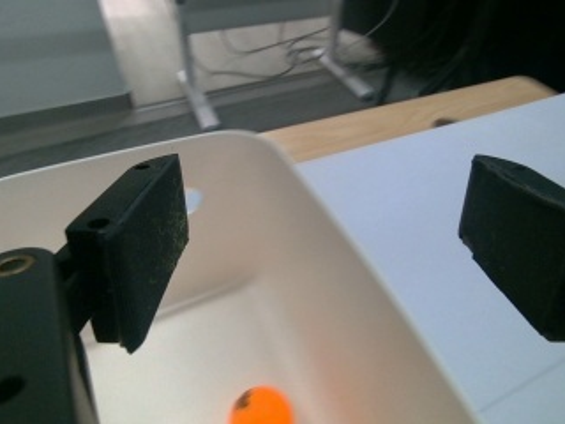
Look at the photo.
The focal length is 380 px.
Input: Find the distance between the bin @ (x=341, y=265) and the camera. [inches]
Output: 7.7 inches
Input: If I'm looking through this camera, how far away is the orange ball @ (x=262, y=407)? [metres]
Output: 0.251 metres
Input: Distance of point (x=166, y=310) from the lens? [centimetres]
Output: 31.3 centimetres
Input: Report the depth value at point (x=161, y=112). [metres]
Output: 1.735 metres
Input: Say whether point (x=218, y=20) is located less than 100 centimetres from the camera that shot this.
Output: Nope
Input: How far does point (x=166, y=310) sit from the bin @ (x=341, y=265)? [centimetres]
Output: 17.7 centimetres
